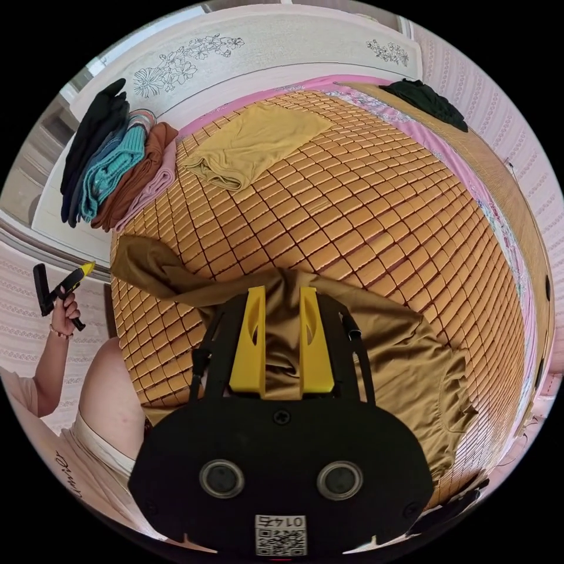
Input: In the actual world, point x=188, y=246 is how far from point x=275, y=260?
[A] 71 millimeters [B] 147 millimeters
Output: [B] 147 millimeters
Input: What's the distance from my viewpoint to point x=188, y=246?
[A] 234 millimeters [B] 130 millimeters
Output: [A] 234 millimeters
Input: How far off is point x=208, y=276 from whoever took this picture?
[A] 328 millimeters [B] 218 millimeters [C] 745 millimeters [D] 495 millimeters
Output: [B] 218 millimeters
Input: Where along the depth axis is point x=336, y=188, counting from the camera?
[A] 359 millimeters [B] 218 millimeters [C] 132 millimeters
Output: [B] 218 millimeters
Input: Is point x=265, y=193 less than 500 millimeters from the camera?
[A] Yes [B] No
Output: [A] Yes
